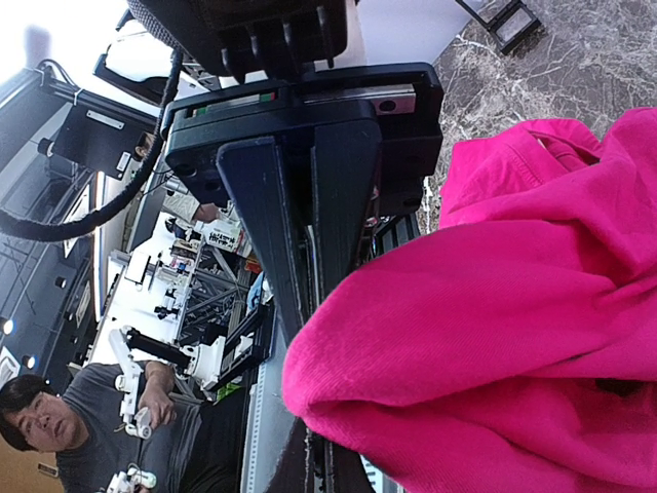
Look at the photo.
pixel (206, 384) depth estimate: 97.3 centimeters
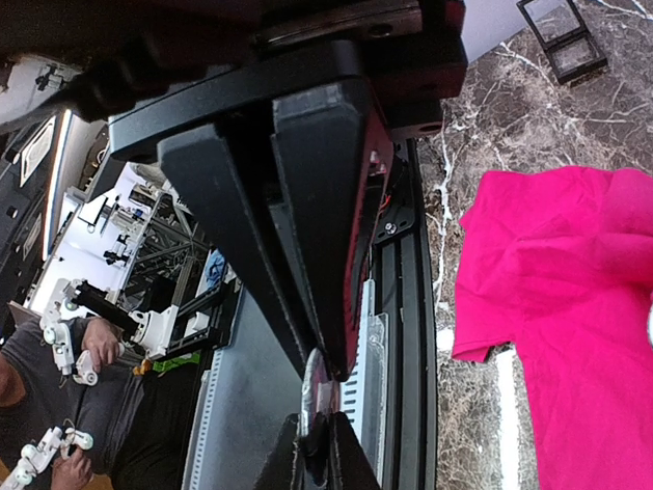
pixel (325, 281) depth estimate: 8.4 centimeters
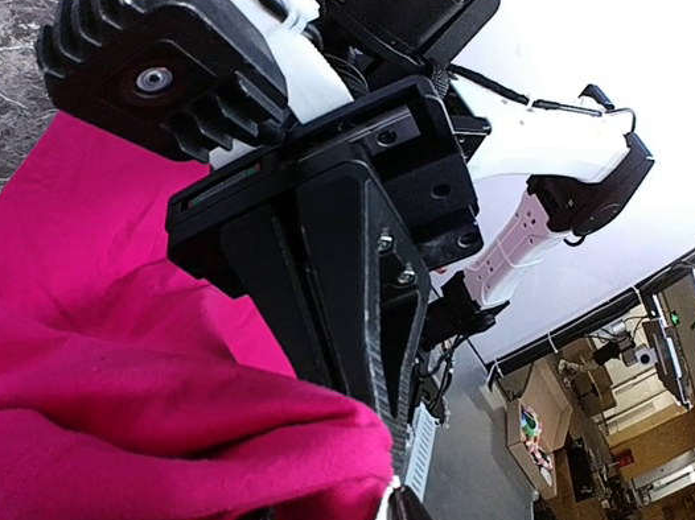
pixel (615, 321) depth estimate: 80.4 centimeters
